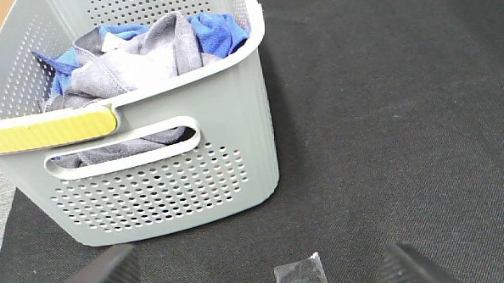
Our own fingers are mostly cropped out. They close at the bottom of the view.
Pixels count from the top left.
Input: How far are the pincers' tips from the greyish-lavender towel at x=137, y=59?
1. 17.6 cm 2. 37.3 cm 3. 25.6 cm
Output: 2. 37.3 cm
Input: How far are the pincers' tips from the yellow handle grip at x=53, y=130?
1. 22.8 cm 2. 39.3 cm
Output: 1. 22.8 cm
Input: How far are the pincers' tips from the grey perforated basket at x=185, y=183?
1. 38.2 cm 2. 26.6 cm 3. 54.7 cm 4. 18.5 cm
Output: 2. 26.6 cm
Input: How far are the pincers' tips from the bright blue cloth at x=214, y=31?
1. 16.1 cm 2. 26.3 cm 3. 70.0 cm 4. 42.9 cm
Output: 4. 42.9 cm
